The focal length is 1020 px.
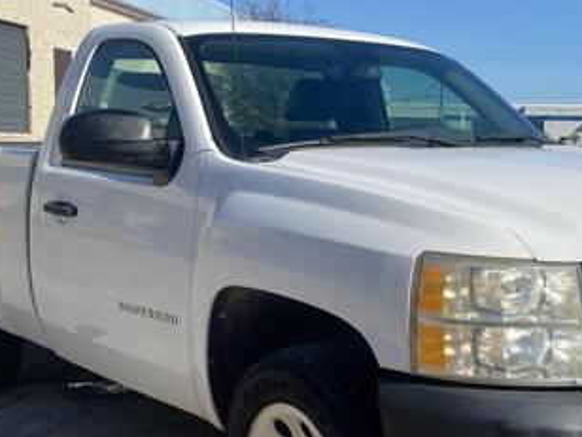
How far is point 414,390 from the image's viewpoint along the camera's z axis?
274 cm

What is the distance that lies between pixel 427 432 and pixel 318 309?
64 centimetres

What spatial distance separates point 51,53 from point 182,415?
2463cm

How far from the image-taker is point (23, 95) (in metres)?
27.7

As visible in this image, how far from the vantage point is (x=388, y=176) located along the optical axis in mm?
3240

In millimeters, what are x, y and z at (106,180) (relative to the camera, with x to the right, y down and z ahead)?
(-738, -148, 4227)

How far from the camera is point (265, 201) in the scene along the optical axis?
3381 mm

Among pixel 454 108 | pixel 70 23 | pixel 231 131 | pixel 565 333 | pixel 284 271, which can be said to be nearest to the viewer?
pixel 565 333

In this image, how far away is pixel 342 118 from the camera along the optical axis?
429 cm

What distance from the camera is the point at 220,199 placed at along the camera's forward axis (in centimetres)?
357

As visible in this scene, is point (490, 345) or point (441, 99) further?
point (441, 99)

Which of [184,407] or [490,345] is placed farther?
[184,407]

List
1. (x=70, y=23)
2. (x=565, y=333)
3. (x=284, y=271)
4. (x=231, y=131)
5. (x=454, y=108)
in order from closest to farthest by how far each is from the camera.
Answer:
(x=565, y=333)
(x=284, y=271)
(x=231, y=131)
(x=454, y=108)
(x=70, y=23)

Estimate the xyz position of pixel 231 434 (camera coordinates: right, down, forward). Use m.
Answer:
(-0.21, 0.74, 3.52)

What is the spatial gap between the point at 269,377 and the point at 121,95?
188 centimetres

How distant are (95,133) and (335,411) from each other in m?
1.47

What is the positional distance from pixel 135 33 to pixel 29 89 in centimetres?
2424

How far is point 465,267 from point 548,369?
35 centimetres

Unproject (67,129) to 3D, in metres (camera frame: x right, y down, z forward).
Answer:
(-0.84, -0.33, 4.00)

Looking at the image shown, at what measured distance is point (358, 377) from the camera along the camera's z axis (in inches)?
121

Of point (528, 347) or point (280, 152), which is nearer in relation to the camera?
point (528, 347)

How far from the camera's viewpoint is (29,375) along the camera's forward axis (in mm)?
6490

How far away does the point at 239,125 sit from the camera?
3901 mm
